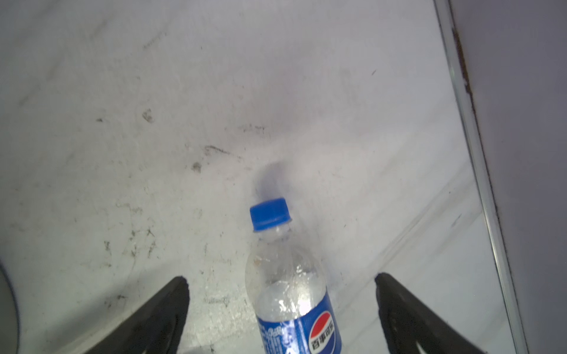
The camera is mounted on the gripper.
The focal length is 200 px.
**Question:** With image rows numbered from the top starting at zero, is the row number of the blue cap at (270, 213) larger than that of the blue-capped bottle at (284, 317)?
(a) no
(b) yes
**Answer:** a

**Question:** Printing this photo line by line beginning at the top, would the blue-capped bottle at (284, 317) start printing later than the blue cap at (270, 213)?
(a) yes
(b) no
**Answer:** a

